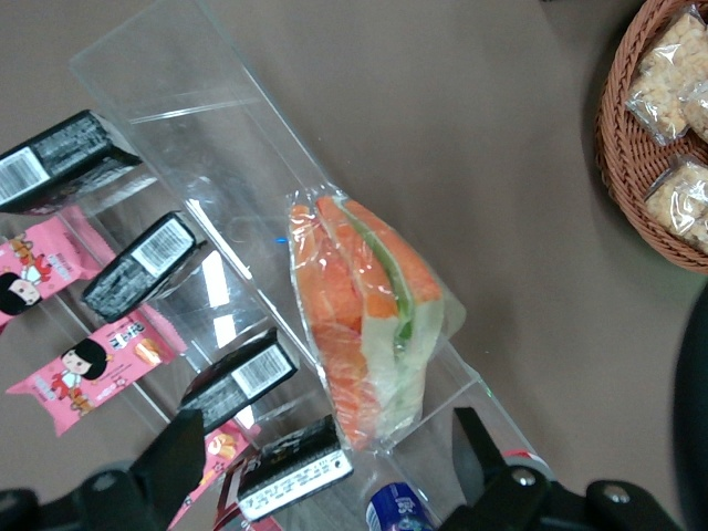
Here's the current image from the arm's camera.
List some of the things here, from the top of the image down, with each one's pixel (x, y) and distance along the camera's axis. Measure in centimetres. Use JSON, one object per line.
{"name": "plastic-wrapped sandwich", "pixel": [677, 61], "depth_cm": 38.5}
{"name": "black snack package", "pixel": [83, 153], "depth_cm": 23.6}
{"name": "brown wicker basket", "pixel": [630, 160], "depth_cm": 36.9}
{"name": "plastic-wrapped sandwich", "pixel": [678, 198], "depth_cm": 39.3}
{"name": "pink snack package", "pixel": [35, 264], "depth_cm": 30.7}
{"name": "black snack package", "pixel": [138, 273], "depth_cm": 24.5}
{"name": "plastic-wrapped sandwich", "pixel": [374, 313], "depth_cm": 15.2}
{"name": "pink snack package", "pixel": [89, 374], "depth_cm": 31.9}
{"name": "black snack package", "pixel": [242, 376], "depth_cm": 25.9}
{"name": "black snack package", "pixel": [310, 459], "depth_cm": 27.2}

